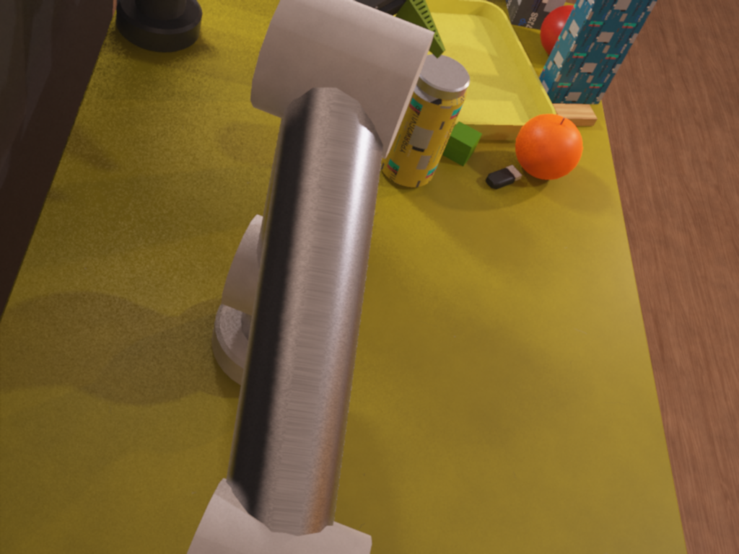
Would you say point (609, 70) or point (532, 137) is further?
point (609, 70)

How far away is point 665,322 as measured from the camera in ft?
6.86

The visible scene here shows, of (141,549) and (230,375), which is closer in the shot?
(141,549)

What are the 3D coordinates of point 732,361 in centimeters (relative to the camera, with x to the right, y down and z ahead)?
(80.9, 18.9, 206.5)

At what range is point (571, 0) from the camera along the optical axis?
2.87m

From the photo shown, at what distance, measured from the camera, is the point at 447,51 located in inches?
50.76

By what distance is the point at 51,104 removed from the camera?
1180 mm

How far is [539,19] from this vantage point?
4.500 ft

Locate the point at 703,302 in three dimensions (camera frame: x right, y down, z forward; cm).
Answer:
(78.0, 6.0, 216.2)

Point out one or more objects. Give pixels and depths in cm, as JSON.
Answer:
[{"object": "cube", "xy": [461, 143], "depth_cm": 112.9}, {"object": "plug", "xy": [503, 177], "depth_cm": 113.5}]

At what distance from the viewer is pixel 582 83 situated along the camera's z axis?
4.136ft

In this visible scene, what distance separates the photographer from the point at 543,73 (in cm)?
127.0

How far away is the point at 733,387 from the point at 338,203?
169.5 centimetres

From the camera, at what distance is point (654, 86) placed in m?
2.68

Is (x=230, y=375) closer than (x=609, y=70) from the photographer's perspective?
Yes

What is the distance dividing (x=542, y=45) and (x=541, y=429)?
2.096 ft

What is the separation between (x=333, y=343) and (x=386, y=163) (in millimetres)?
574

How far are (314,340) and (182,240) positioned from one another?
46.6 centimetres
